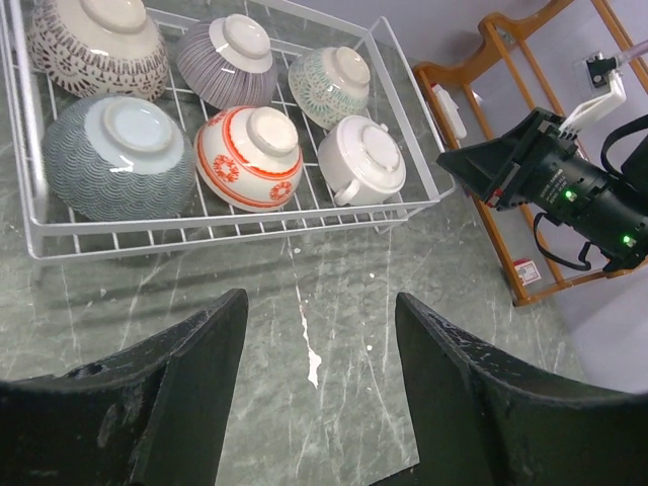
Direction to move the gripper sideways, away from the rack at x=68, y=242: right.
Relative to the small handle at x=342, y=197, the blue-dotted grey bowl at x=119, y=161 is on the left in the image.
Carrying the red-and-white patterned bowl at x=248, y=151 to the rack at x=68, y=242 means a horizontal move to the left in the frame.
